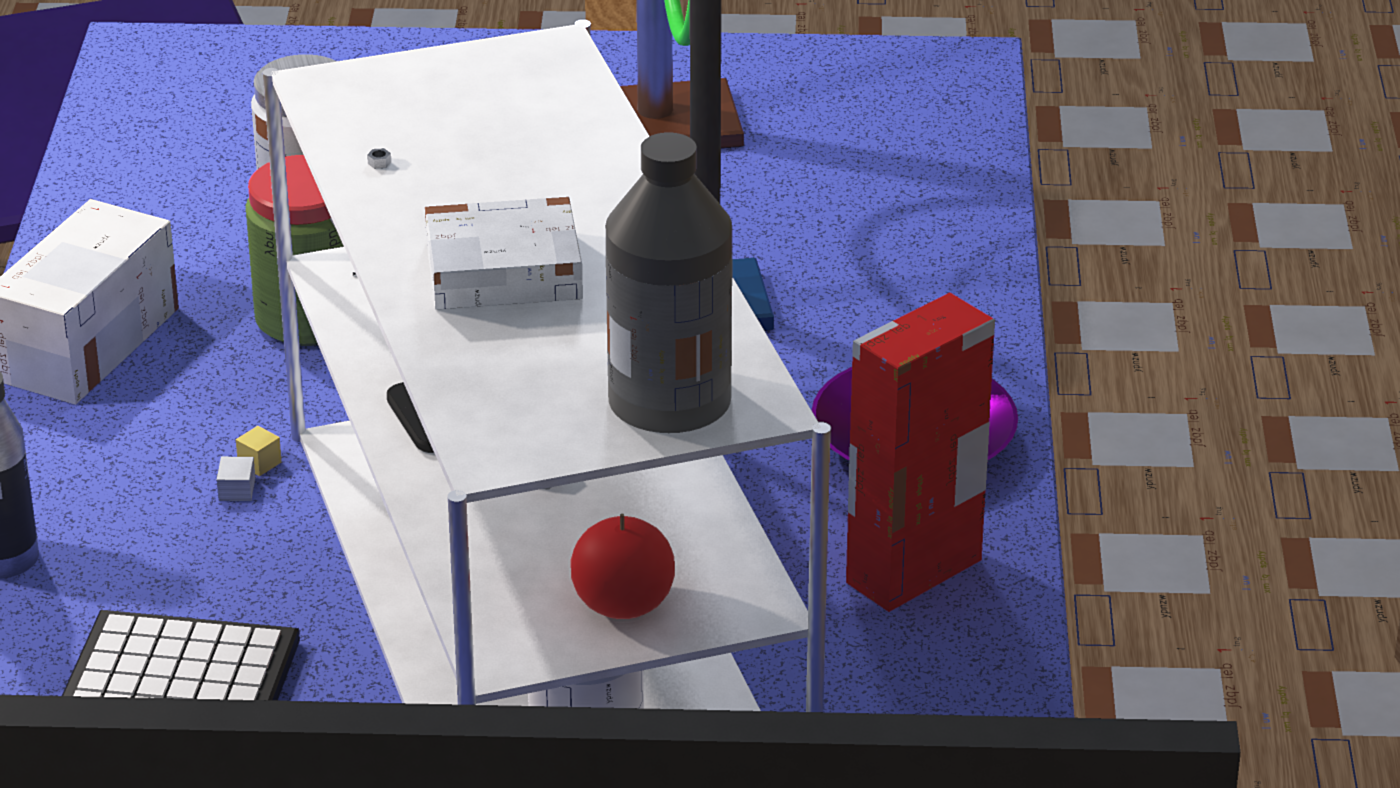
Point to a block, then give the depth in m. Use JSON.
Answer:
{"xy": [260, 449], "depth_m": 2.460}

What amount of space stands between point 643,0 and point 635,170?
1.804ft

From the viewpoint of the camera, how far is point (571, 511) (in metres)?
2.19

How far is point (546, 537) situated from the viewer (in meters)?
2.17

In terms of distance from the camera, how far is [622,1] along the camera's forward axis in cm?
356.8

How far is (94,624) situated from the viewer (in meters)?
2.32

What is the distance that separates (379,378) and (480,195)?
0.516 ft

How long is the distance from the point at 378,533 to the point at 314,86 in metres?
0.30

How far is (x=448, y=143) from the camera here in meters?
2.27

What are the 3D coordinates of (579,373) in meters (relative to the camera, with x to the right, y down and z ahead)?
(-0.068, -0.012, 2.065)

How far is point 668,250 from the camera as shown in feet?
6.40

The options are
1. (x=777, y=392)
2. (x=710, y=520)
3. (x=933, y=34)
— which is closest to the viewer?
(x=777, y=392)

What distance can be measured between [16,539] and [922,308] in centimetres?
60.5

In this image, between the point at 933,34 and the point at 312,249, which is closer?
the point at 312,249

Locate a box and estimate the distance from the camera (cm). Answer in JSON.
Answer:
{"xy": [503, 253], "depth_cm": 211.9}

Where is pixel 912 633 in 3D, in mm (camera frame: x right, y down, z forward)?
(136, 153, 2332)

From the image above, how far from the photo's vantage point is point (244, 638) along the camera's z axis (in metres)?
2.30

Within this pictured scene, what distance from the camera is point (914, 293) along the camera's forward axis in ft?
8.70

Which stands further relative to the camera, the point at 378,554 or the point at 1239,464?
the point at 1239,464
